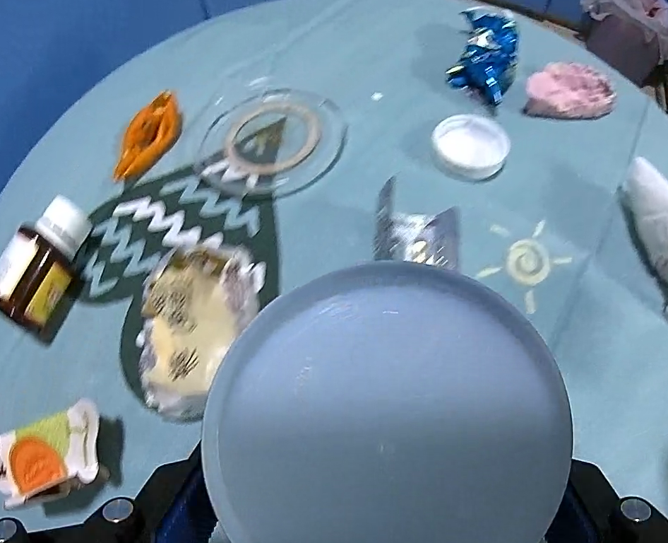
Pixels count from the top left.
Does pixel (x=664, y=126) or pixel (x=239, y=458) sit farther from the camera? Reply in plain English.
Looks like pixel (x=664, y=126).
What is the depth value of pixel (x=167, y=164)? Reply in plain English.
Looks like 9.7 in.
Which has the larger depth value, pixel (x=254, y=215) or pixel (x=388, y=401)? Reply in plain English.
It's pixel (x=254, y=215).
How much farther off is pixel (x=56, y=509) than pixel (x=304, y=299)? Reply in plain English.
Depth difference is 2.5 in.
